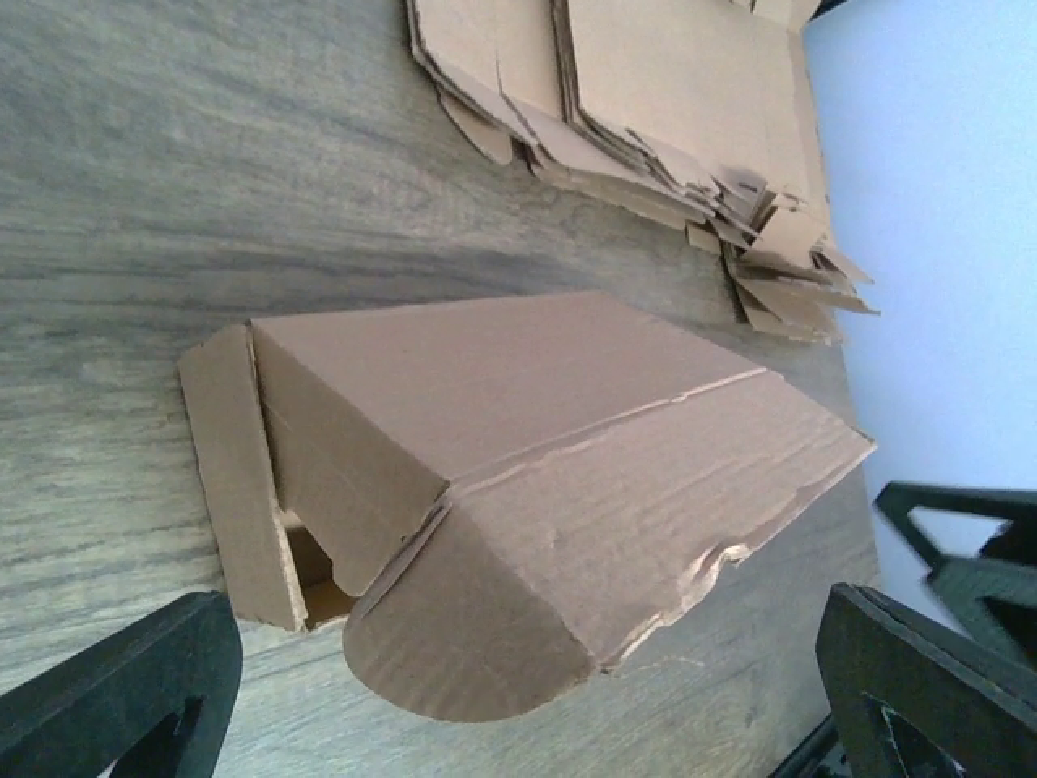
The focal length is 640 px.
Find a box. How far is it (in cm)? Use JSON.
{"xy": [512, 482], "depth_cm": 14.2}
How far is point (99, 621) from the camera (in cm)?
19.1
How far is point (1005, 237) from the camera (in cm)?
63.0
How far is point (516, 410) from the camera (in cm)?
17.3
